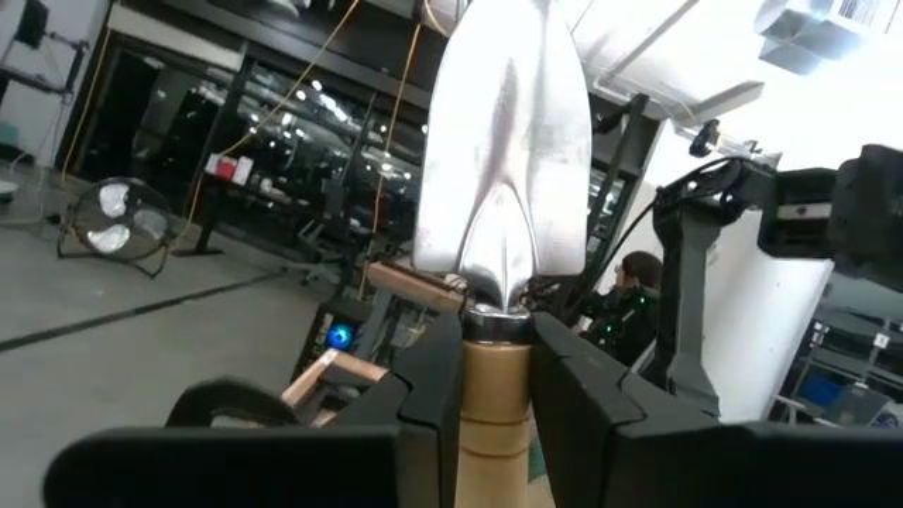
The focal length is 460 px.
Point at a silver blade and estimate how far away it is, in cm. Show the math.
Pixel: (510, 141)
Edges: (427, 149), (590, 158)
Apparent span = sqrt((590 - 427)**2 + (158 - 149)**2) = 163 px
True span ~ 3.8 cm
Depth = focal length * true span / apparent span = 460 * 3.8 / 163 = 10.7 cm
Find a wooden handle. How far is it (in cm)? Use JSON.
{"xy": [494, 464], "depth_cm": 9.5}
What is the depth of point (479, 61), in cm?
10.4
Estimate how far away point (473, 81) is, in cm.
10.4
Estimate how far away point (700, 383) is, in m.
0.518
